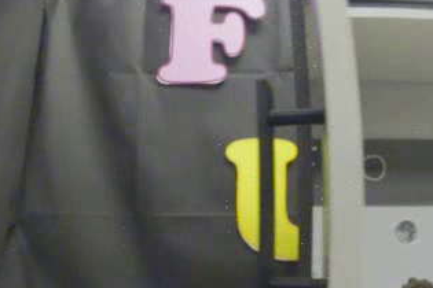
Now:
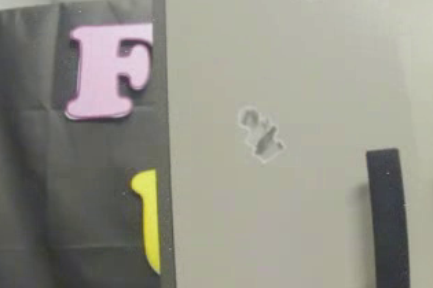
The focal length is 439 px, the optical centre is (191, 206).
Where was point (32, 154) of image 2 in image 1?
[121, 118]
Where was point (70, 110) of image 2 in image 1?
[162, 75]
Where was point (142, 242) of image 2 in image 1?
[235, 212]
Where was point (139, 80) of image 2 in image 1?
[234, 47]
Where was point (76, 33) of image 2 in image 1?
out of view
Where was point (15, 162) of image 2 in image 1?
[105, 127]
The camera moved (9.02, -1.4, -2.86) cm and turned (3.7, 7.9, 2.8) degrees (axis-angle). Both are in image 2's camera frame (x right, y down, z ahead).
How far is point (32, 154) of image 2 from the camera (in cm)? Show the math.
In image 1: (121, 118)
Lens distortion: too large to triangulate
Depth by eye ≈ 118.0 cm
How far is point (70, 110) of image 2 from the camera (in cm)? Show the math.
In image 1: (162, 75)
Lens distortion: too large to triangulate
Depth by eye ≈ 122.1 cm
